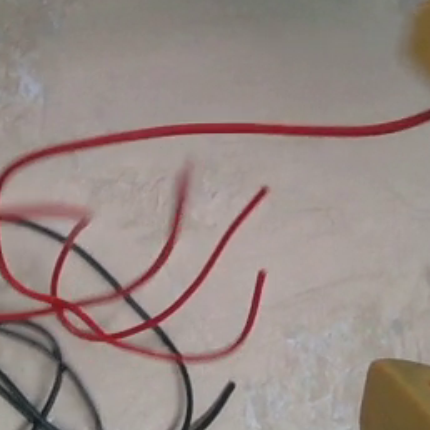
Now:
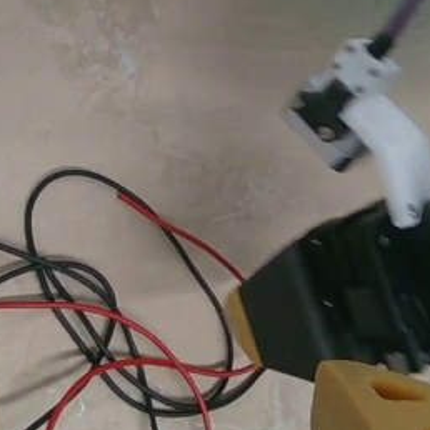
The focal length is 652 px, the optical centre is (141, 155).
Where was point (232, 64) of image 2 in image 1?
[150, 63]
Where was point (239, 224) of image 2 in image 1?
[182, 236]
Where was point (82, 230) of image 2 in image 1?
[3, 279]
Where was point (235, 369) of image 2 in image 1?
[199, 395]
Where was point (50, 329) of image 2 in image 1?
out of view
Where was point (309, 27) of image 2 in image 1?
[230, 8]
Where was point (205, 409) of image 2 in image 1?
out of view
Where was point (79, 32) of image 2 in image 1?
out of view
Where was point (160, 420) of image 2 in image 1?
out of view
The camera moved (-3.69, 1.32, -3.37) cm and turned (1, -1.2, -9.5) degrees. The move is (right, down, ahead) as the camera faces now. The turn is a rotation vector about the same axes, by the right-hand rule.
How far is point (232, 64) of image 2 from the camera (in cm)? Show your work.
Same point in image 1: (150, 63)
Lens distortion: small
Corrected for the turn = (150, 63) rotated by (-1, 1.2, 9.5) degrees = (178, 78)
Shift in x = 178 - 232 = -54 px
Pixels from centre = 178 - 141 = 37 px
Depth = (focal length × move right - pixels from centre × move ahead) / shift = (652 × (-3.69) - 37 × (-3.37)) / (-54) = (-2405.88 - (-124.69)) / (-54) = -2281.19 / (-54) = 42.2 cm
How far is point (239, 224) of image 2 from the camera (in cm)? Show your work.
Same point in image 1: (182, 236)
Lens distortion: small
Corrected for the turn = (182, 236) rotated by (-1, 1.2, 9.5) degrees = (181, 254)
Shift in x = 181 - 239 = -58 px
Pixels from centre = 181 - 141 = 40 px
Depth = (focal length × move right - pixels from centre × move ahead) / shift = (652 × (-3.69) - 40 × (-3.37)) / (-58) = (-2405.88 - (-134.8)) / (-58) = -2271.08 / (-58) = 39.2 cm
